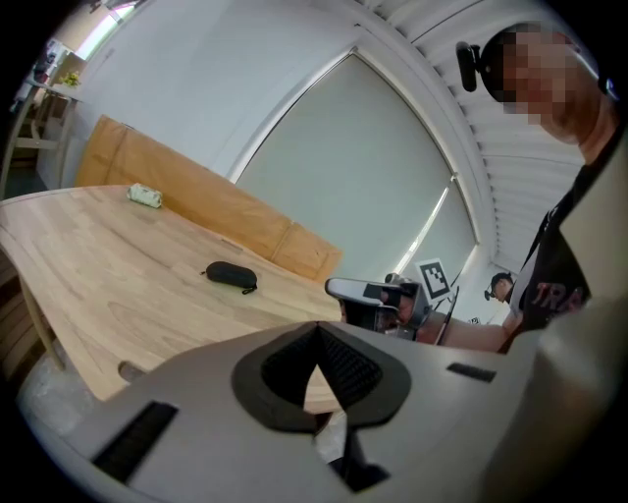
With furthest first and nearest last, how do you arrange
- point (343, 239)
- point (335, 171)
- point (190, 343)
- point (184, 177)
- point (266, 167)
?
point (343, 239) → point (335, 171) → point (266, 167) → point (184, 177) → point (190, 343)

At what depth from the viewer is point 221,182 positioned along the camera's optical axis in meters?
0.636

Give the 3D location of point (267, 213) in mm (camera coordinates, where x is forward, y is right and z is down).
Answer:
(767, -251, -194)

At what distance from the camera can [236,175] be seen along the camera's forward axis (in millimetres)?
806

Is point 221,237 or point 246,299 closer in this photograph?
point 246,299

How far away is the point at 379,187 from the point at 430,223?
886 mm

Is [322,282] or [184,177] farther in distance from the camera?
[322,282]

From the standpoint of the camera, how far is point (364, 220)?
1.245m

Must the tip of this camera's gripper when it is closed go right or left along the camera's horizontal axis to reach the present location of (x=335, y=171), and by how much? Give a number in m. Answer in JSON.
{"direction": "right", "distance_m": 0.153}

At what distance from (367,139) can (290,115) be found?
0.627 meters

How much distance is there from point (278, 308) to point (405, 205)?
4.827ft

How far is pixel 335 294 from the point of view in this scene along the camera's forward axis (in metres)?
0.202

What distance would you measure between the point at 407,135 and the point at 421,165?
0.340 metres

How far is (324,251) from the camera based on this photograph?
968 mm

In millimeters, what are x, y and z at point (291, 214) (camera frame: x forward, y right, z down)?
(1070, -163, -259)

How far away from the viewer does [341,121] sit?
2.999 ft

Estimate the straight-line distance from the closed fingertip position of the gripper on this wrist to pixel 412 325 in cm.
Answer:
14.4

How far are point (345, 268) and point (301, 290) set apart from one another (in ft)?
2.391

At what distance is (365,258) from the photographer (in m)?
1.387

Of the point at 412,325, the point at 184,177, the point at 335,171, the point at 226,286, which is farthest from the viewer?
the point at 335,171

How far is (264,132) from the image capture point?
75.0 centimetres

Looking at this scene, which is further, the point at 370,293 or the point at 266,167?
the point at 266,167

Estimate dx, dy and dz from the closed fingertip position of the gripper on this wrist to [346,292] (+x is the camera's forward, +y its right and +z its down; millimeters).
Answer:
(85, 37, 5)

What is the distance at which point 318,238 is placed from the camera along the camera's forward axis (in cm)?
92.5

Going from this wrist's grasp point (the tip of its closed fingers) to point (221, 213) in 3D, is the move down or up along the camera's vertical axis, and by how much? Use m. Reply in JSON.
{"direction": "up", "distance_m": 0.238}

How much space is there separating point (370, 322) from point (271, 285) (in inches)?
18.57

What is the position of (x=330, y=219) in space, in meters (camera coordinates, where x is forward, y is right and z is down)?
(1.163, 0.130, -0.240)
